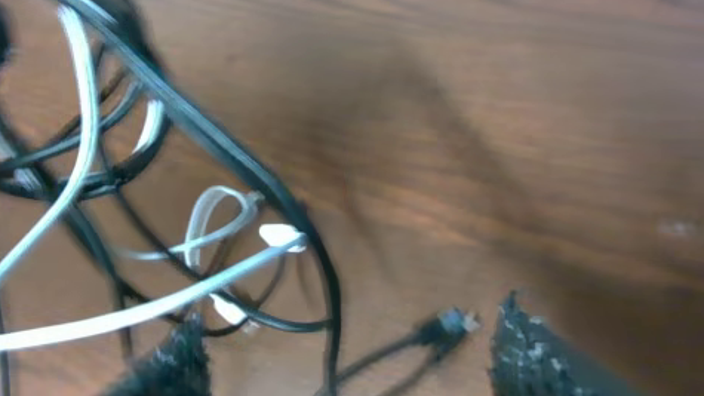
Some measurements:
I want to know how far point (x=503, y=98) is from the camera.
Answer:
Approximately 38.3 centimetres.
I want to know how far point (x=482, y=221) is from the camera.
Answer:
Approximately 33.7 centimetres.
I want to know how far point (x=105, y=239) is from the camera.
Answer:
Approximately 40.1 centimetres.
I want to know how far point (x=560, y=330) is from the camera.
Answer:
Approximately 29.4 centimetres.
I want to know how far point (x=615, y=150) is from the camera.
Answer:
Approximately 34.1 centimetres.
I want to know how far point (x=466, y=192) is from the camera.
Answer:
Approximately 35.1 centimetres.
